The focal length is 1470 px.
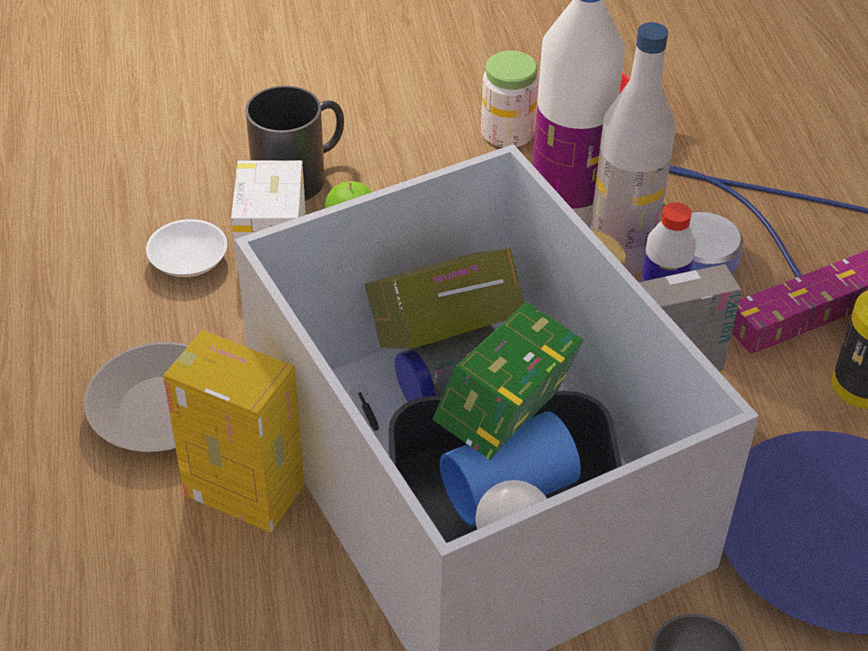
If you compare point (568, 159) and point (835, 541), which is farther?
point (568, 159)

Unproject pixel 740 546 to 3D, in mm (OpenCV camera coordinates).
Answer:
(287, 207, 1374)

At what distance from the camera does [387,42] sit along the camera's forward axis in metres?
1.951

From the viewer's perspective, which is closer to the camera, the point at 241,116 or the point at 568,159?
the point at 568,159

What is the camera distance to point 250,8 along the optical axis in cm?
200.1

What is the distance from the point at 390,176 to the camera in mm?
1761

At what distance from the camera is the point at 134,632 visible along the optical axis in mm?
1319

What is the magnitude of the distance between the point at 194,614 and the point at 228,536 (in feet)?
0.294

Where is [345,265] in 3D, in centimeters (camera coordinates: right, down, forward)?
(-8.7, -5.9, 144.2)

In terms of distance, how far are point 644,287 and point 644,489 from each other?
24.9 cm

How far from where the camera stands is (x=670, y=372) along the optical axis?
1310 millimetres

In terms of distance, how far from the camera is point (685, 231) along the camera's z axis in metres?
1.521

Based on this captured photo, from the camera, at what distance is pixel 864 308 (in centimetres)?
144.8

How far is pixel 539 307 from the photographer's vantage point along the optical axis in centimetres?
151.7

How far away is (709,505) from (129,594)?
1.747ft

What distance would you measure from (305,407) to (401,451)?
145mm

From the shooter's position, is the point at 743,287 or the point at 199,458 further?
the point at 743,287
